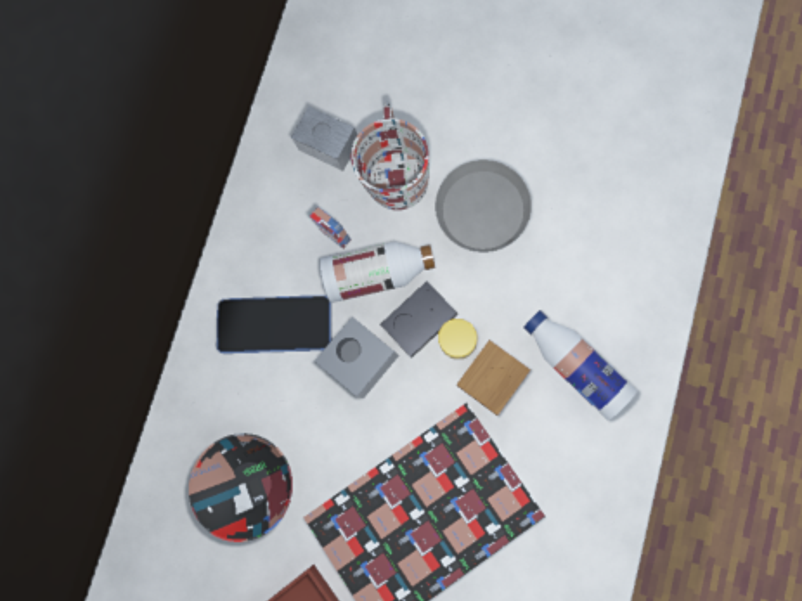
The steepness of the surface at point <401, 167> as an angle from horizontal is 0 degrees.
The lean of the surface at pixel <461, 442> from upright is 90 degrees.
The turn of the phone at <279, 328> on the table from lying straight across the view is 1 degree.
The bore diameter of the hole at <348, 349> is 2.9 cm.
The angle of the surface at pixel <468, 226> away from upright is 90 degrees.
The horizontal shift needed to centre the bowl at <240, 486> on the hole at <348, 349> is 20.0 cm.
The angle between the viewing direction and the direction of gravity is 12 degrees.
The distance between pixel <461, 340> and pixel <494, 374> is 5.6 cm.
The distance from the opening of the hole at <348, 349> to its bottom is 3.0 cm.
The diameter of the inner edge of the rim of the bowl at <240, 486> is 11.7 cm.
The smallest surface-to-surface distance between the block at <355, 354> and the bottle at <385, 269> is 2.6 cm.
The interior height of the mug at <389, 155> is 8.6 cm.
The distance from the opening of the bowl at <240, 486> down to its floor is 3.2 cm.
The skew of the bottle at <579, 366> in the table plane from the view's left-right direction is 46 degrees.
